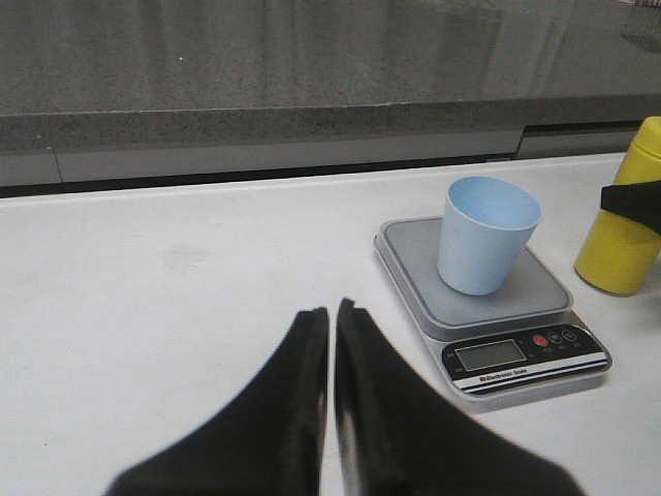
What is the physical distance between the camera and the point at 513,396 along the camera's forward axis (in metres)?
0.40

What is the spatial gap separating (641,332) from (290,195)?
38.6 centimetres

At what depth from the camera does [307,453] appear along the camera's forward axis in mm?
71

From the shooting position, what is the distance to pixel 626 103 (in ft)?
2.34

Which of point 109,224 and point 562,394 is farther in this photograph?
point 109,224

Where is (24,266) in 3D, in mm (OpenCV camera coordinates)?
(-285, 38, 473)

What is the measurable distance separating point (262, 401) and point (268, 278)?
16.31 inches

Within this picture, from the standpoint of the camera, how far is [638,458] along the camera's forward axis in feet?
1.21

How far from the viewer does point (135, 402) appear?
37.0cm

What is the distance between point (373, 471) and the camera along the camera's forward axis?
6.6 centimetres

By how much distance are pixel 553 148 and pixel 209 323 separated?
0.57 m

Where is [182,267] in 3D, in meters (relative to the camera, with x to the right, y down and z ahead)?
(-0.144, 0.041, 0.491)

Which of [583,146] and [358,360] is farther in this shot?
[583,146]

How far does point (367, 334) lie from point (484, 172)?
633mm

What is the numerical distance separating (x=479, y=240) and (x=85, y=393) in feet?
1.03

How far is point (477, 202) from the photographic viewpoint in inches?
17.48

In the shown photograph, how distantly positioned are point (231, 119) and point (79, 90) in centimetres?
16.9

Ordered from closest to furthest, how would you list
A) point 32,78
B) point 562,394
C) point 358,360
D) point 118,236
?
1. point 358,360
2. point 562,394
3. point 118,236
4. point 32,78

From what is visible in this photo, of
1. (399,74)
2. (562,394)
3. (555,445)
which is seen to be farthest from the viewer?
(399,74)

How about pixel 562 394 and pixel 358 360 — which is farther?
pixel 562 394

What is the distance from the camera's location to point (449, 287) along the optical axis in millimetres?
444

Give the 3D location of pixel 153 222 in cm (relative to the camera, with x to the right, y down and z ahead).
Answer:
(-19.0, -0.3, 54.3)

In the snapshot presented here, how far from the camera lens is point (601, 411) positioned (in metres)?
0.40
